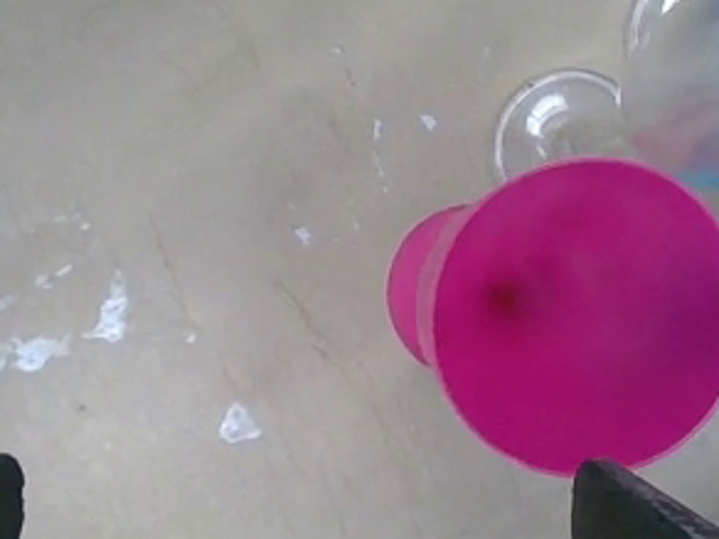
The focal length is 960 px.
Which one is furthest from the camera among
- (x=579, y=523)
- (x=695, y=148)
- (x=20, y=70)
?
(x=20, y=70)

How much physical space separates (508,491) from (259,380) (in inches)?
4.66

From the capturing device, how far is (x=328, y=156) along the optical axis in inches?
16.09

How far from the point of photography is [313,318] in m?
0.41

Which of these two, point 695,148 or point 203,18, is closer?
point 695,148

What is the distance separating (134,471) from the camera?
40.5 cm

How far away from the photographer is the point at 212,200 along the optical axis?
1.332 feet

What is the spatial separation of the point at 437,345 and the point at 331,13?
0.20 metres

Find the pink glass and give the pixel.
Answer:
[584,311]

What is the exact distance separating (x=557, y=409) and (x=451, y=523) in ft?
0.47

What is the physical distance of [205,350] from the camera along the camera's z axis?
0.41 meters

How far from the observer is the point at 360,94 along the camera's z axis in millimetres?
409

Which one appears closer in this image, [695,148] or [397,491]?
[695,148]

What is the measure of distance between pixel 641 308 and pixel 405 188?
13.8 centimetres

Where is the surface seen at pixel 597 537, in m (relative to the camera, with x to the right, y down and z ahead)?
(0.033, 0.037, 0.131)

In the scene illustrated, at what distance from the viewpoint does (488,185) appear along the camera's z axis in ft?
1.35

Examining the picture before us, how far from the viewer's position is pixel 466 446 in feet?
1.35

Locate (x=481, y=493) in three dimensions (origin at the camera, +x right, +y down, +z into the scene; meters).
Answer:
(0.053, 0.098, 0.414)
